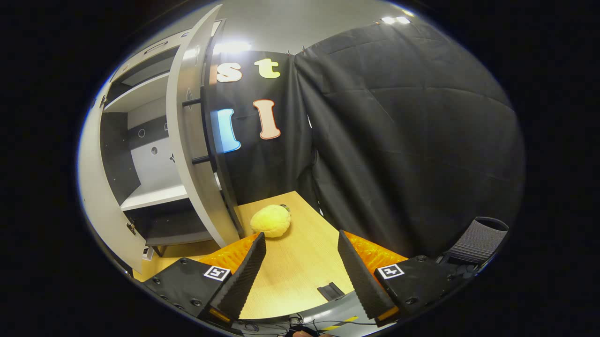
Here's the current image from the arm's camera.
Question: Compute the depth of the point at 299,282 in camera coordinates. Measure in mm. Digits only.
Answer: 399

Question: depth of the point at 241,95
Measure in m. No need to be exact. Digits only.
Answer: 0.78

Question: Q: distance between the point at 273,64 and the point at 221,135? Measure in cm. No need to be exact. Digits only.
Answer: 80

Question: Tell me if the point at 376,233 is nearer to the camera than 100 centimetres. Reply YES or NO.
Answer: YES.

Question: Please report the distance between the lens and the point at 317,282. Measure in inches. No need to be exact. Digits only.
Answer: 15

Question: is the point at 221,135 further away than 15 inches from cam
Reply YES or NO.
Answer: YES.

